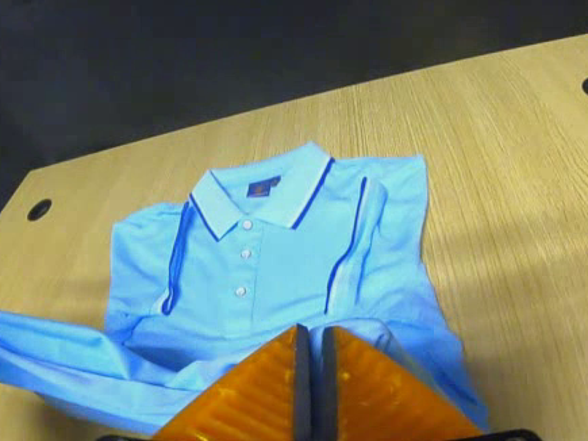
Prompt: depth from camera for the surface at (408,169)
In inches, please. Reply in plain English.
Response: The surface at (408,169) sits about 16.4 in away.

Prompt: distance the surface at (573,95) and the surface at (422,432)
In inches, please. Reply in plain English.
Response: approx 18.9 in

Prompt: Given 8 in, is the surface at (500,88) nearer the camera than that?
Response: Nope

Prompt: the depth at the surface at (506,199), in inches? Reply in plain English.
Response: 13.9 in from the camera.

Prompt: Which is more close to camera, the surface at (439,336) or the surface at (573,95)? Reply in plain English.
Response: I'd say the surface at (439,336).

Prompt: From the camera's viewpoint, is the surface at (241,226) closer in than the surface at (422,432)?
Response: Nope

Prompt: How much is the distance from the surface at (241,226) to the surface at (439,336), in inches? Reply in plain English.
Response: Around 9.2 in, point to point.

